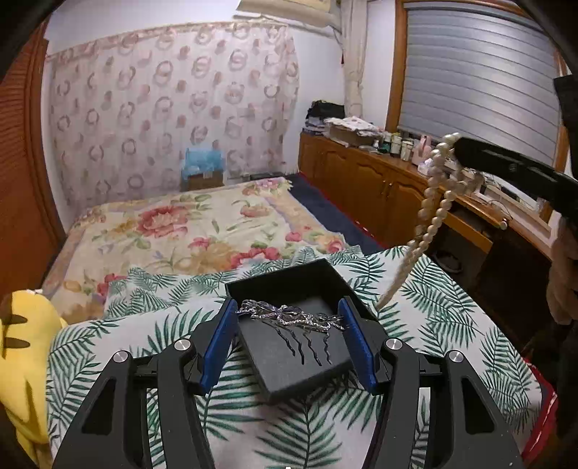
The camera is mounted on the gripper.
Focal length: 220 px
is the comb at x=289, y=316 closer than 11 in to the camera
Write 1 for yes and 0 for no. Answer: 1
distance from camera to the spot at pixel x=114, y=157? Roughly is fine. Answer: From the viewpoint of this photo, the spot at pixel x=114, y=157 is 52 in away.
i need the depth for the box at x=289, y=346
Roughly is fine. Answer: From the lens, the box at x=289, y=346 is about 9 in away.
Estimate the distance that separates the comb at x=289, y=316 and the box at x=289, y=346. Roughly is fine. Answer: The actual distance between the comb at x=289, y=316 and the box at x=289, y=346 is close to 5 in.
